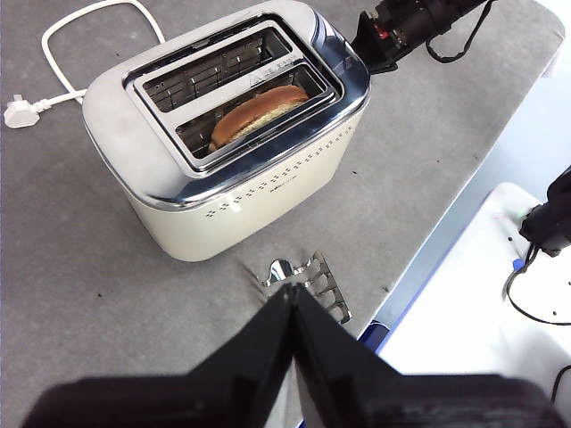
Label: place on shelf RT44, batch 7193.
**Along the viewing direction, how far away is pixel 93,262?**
It's about 46.1 cm away.

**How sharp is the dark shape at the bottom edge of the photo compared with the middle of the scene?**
The dark shape at the bottom is blurry, while the middle of the scene is fairly sharp.

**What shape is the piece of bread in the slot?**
Long with rounded ends

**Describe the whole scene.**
A cream and silver toaster sits on a grey surface with a piece of bread in one of its slots and a white cord and plug beside it. A small metal rack lies in front of it, and black devices with cables are visible on the right. A blurry dark gripper shows at the bottom edge, and there is a white surface at the lower right.

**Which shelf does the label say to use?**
RT44

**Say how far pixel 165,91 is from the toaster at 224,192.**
Just about 12.3 cm.

